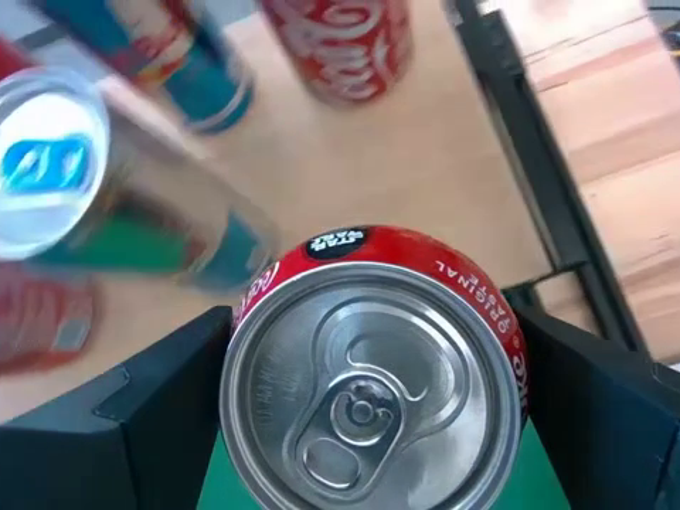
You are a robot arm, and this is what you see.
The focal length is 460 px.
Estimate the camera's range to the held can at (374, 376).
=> around 8.1 cm
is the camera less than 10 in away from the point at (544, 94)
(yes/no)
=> no
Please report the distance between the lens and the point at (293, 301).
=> around 8.5 cm
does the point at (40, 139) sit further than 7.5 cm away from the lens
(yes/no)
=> yes
